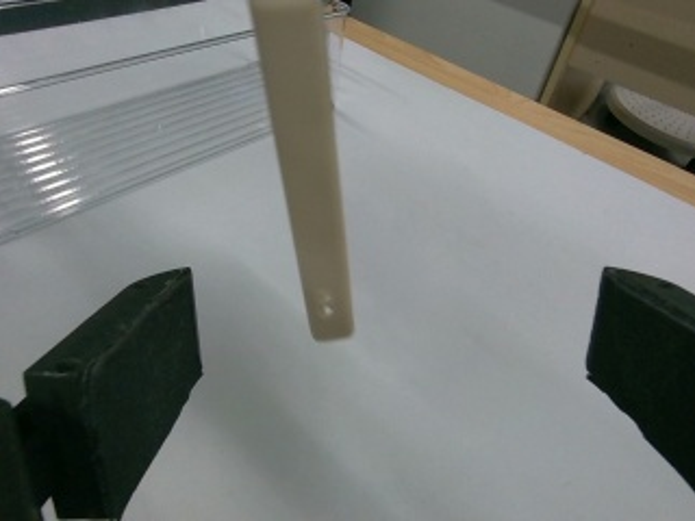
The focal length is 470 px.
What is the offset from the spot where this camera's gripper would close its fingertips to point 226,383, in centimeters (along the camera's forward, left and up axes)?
(8.5, 6.1, -4.3)

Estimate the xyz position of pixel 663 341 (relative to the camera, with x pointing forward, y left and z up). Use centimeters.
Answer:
(7.8, -5.3, -1.4)

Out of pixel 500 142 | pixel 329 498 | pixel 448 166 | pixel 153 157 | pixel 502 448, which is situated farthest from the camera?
pixel 500 142

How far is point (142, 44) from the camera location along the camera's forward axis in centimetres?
42.4

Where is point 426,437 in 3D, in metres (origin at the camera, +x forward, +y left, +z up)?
(0.191, -0.032, -0.072)

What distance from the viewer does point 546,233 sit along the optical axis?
0.961ft

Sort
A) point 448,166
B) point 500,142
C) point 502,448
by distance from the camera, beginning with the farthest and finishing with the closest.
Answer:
1. point 500,142
2. point 448,166
3. point 502,448

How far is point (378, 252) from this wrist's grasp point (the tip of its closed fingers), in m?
0.152

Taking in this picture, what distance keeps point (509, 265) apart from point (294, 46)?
21.3 cm

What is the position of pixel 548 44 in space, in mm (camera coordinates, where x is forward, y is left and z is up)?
(1286, -554, 596)

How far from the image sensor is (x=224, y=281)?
237 millimetres

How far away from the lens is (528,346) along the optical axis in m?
0.229

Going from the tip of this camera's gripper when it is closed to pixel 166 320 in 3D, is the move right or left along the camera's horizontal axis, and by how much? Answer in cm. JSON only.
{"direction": "left", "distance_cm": 4.2}

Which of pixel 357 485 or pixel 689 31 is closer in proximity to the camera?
pixel 357 485

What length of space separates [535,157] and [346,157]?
14.6cm

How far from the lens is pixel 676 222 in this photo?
0.315m

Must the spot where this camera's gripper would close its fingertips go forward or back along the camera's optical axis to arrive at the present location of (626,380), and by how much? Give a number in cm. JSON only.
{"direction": "back", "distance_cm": 2.5}

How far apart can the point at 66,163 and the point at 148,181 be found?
5.1cm

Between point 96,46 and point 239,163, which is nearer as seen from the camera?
point 239,163

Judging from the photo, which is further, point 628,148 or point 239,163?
point 628,148

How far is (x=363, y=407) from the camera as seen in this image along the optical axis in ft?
0.648

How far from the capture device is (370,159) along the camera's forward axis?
32.8cm

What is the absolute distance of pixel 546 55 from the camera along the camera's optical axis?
130.6 cm

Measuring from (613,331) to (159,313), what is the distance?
85mm

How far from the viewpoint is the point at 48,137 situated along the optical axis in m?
0.300

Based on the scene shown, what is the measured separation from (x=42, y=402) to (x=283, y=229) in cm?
21.0

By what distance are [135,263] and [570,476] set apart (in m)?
0.219
